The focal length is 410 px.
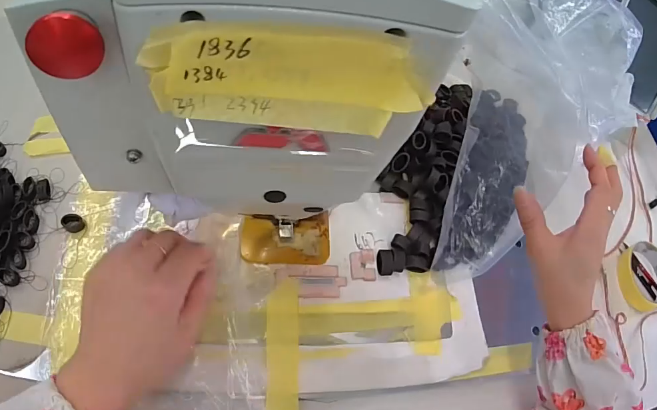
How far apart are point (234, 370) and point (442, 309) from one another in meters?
0.178

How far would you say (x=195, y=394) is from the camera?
10.09 inches

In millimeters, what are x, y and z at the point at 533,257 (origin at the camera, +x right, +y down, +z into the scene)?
(152, 37, 274)

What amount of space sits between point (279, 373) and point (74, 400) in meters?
0.147

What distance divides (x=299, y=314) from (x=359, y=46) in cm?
23.1

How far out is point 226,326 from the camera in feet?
0.929

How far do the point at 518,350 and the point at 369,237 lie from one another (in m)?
0.176

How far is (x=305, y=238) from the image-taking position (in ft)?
1.115

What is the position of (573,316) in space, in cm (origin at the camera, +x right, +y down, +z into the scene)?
(18.7, 8.2, 26.2)

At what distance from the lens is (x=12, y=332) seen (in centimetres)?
24.7

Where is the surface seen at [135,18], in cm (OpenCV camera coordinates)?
(-5.6, -5.6, 10.2)

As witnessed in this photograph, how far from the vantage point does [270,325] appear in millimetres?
296

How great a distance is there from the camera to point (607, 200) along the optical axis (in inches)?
10.28

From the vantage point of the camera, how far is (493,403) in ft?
0.988

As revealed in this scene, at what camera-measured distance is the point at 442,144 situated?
383 millimetres

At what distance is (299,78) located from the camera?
12.6 centimetres

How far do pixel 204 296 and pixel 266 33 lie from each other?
188 millimetres
